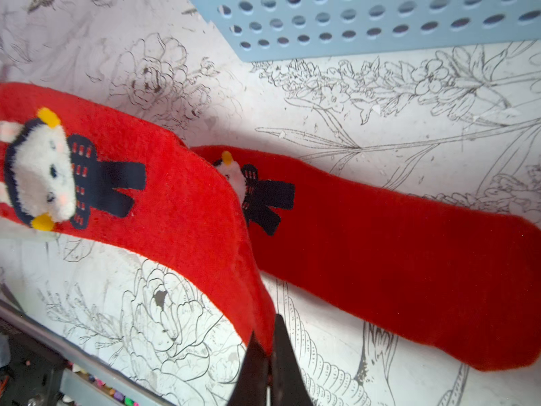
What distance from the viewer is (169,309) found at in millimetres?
200

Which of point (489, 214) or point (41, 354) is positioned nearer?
point (489, 214)

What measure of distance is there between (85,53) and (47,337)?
30.5cm

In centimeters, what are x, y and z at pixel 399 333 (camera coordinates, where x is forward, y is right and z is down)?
(13.9, 7.7, 7.3)

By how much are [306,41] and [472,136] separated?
0.12m

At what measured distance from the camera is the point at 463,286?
13.0cm

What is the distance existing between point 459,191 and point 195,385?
0.23 m

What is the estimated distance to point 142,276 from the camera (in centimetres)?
21.3

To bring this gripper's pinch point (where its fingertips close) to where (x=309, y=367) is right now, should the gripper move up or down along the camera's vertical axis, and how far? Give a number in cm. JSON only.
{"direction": "down", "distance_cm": 5.6}

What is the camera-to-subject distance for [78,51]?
27.6 cm

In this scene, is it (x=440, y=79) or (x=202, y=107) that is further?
(x=202, y=107)

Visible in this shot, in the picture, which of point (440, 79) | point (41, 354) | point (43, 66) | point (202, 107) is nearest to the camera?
point (440, 79)

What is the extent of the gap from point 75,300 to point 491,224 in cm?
35.6

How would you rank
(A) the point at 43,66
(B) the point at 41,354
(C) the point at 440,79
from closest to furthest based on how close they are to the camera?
(C) the point at 440,79 → (B) the point at 41,354 → (A) the point at 43,66

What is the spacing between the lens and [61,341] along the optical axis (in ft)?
0.79

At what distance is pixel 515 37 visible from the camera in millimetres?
134

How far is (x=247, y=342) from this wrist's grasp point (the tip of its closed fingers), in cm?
1.1

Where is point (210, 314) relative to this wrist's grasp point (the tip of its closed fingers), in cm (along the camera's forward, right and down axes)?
(9.1, -4.9, 3.5)

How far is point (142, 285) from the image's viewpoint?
212 mm

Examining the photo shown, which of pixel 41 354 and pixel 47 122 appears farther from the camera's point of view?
pixel 41 354

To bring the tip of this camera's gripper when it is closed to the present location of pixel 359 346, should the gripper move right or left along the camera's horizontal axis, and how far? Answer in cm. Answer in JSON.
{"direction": "right", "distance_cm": 5.8}

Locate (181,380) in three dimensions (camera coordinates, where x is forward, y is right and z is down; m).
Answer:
(0.190, -0.074, 0.137)

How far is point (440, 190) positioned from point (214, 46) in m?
0.22

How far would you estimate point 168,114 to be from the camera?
8.70 inches

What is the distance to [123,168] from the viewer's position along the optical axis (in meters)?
0.14

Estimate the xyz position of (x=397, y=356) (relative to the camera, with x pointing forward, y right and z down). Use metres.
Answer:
(0.143, 0.079, 0.088)

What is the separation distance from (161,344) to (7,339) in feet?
0.66
